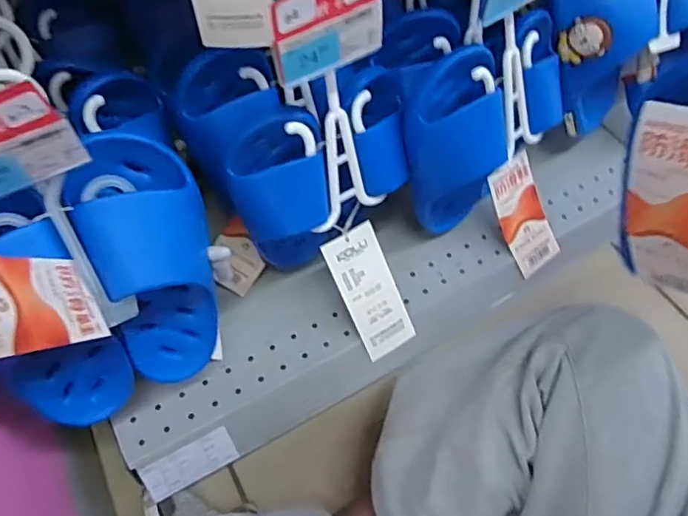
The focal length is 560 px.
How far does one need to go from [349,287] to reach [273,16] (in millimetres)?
293

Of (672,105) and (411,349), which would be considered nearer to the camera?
(672,105)

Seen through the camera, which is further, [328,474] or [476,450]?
[328,474]

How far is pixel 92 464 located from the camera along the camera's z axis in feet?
2.11

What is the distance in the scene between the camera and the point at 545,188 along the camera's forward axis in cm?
73.5

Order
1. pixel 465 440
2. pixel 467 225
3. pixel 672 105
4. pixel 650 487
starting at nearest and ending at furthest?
1. pixel 672 105
2. pixel 650 487
3. pixel 465 440
4. pixel 467 225

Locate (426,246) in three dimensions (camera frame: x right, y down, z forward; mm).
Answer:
(97, -13, 659)

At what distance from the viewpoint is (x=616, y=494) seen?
1.498 ft

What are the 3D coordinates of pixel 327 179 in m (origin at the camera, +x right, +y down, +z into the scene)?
(-0.014, -0.069, 0.494)

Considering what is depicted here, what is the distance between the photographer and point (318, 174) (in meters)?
0.49

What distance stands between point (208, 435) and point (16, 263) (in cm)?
28.8

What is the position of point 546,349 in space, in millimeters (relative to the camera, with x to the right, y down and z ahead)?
(182, 82, 504)

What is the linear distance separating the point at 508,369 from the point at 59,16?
56.9 centimetres

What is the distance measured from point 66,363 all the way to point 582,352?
437 mm

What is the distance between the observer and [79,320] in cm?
37.3

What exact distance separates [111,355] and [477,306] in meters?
0.39

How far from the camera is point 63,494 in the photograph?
50.2 centimetres

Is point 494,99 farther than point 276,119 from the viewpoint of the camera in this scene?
Yes

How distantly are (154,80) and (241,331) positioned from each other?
26.9 cm

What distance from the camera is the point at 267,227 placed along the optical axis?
515 mm

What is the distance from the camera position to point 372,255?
22.90 inches

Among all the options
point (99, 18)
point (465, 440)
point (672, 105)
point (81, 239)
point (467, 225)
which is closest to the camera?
point (672, 105)

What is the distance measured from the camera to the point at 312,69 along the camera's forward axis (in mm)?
403
